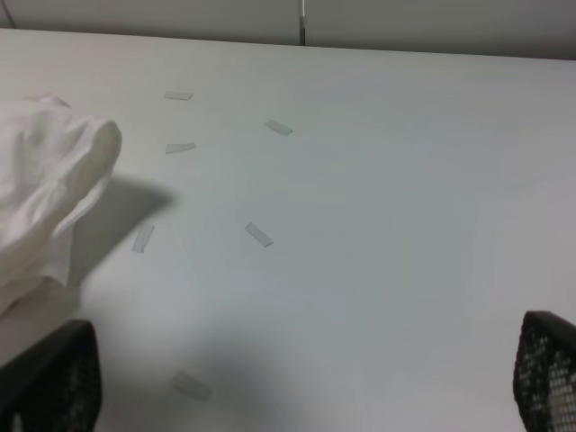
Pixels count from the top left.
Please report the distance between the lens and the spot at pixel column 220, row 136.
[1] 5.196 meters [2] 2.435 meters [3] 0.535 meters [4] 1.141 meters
3
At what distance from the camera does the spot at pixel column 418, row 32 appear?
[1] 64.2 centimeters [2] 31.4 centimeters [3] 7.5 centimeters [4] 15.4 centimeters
1
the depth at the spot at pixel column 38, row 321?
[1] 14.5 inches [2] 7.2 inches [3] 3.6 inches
1
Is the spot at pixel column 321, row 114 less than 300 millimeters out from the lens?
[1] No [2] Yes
1
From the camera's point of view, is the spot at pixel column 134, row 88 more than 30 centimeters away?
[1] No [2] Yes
2
